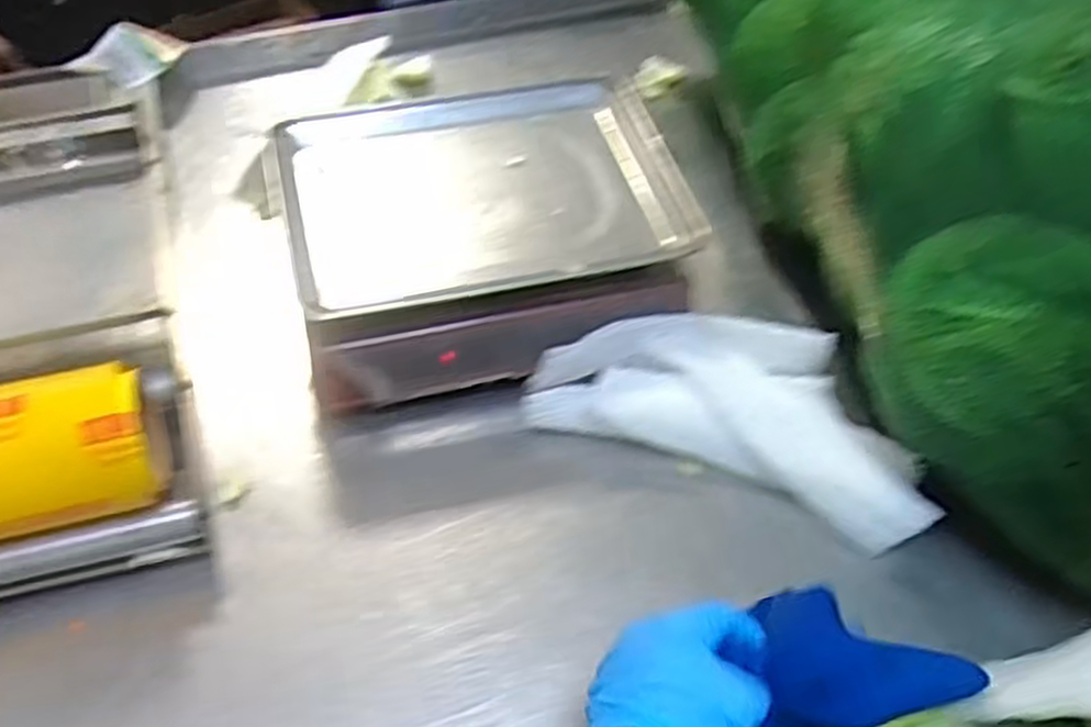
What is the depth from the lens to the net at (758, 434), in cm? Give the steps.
Opposite edges: (539, 359), (942, 511)
Real size parallel to the image plane ≈ 33.7 cm
Apparent size = √((942 - 539)² + (511 - 359)²) = 431 px
Focal length ≈ 880 px
Distance from the camera = focal length × real size / apparent size = 880 × 33.7 / 431 = 68.8 cm
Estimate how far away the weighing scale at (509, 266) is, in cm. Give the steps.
Opposite edges: (296, 291), (700, 208)
Real size parallel to the image plane ≈ 36.6 cm
Apparent size = √((700 - 296)² + (291 - 208)²) = 412 px
Distance from the camera = focal length × real size / apparent size = 880 × 36.6 / 412 = 78.2 cm
